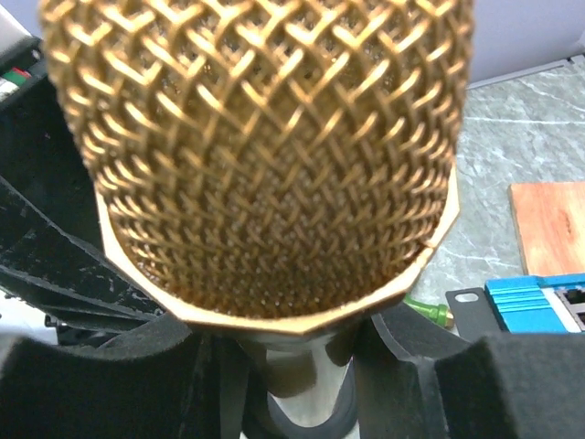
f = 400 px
Which one is closer up, the spot at pixel 283,333 or the spot at pixel 322,372?
A: the spot at pixel 283,333
B: the spot at pixel 322,372
A
In this picture, how far from the camera is the spot at pixel 316,404?
A: 0.120m
B: 0.231m
A
Measure the spot at pixel 487,318 to the spot at pixel 412,414, straight line.
A: 0.152m
B: 0.055m
C: 0.091m
A
Give an estimate of the distance between the spot at pixel 324,319 and the spot at pixel 322,372.
A: 0.082m
B: 0.022m
C: 0.042m
C
